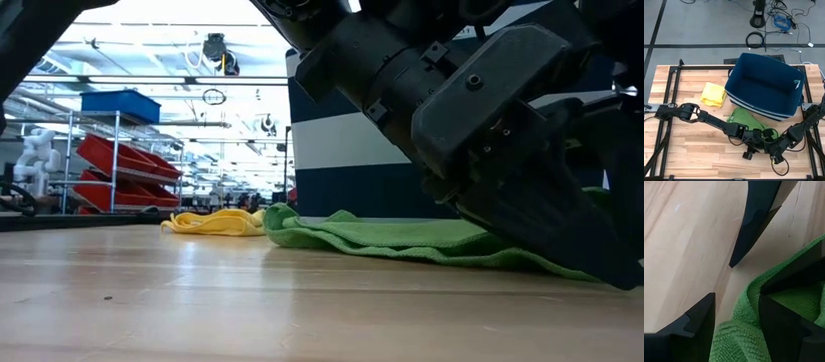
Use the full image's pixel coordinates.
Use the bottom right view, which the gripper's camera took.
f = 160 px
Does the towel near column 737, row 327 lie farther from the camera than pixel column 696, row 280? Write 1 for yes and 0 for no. 0
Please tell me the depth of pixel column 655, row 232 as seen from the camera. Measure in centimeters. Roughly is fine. 14 cm
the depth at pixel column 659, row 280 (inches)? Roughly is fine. 5 in
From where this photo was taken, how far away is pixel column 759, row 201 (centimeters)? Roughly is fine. 9 cm
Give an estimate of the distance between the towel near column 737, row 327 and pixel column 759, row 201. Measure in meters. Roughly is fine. 0.08 m
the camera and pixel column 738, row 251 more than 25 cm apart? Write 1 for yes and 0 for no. 0
